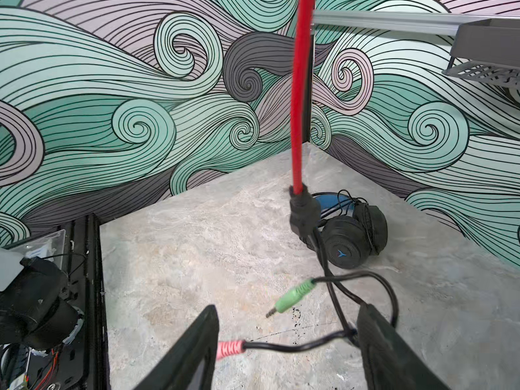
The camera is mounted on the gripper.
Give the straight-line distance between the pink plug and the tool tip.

approx. 33.8 centimetres

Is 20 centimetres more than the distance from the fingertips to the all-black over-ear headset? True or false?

false

